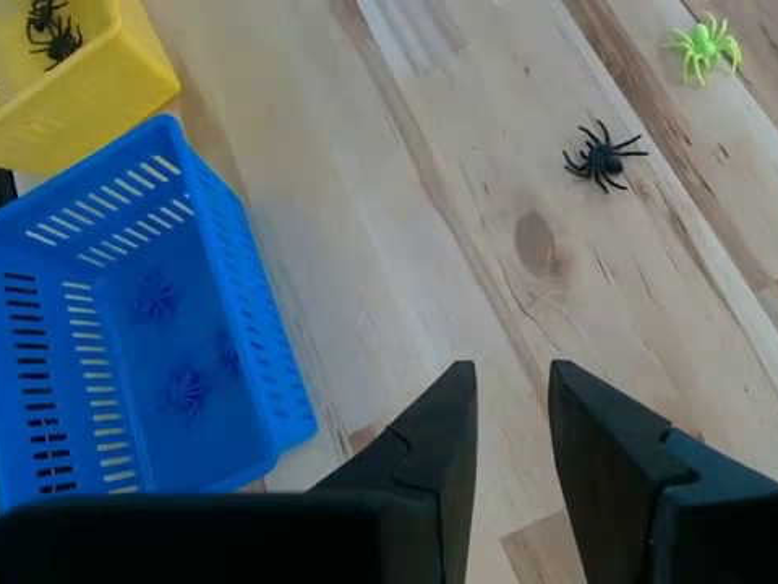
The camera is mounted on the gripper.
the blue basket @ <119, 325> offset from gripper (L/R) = Left 189 mm
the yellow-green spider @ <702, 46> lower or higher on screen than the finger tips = Higher
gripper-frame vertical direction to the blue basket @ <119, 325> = Down
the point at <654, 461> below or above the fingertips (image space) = Below
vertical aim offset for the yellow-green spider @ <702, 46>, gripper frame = Up 76 mm
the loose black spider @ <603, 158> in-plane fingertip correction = Right 48 mm, up 30 mm
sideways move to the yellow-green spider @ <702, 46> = Right 92 mm
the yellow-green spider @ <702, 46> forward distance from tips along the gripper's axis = 156 mm
